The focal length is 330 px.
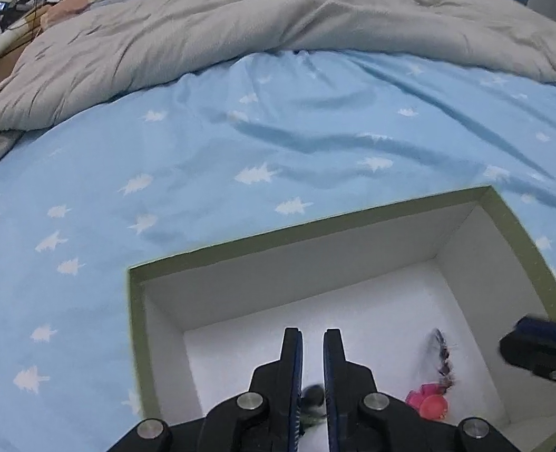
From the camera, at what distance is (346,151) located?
0.356 metres

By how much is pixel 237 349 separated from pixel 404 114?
363 mm

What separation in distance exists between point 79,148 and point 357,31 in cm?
47.8

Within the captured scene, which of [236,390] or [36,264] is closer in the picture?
[236,390]

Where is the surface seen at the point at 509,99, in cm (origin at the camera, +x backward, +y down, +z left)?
(-46.9, -25.3, -42.8)

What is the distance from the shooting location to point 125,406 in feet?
0.682

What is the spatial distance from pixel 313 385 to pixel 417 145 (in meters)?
0.291

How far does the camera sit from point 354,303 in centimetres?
25.6

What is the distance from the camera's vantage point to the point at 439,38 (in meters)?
0.500

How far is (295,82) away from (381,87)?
0.130 meters

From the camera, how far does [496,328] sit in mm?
207

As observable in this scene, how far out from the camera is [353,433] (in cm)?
6.5

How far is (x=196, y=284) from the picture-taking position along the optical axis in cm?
18.4

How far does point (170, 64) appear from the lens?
1.461 feet

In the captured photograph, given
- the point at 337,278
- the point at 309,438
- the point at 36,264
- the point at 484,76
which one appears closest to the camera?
the point at 309,438

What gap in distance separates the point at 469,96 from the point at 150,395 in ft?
1.921

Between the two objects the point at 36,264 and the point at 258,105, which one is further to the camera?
the point at 258,105

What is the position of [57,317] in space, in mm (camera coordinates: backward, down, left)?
(-251, 80, 214)

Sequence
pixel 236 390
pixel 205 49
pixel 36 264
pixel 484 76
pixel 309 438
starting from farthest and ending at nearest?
1. pixel 484 76
2. pixel 205 49
3. pixel 36 264
4. pixel 236 390
5. pixel 309 438

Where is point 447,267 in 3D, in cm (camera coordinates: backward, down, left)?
(-26.2, 3.6, -15.1)

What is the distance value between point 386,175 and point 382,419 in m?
0.303

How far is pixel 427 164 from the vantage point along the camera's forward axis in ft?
1.139

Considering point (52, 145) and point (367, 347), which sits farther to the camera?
point (52, 145)
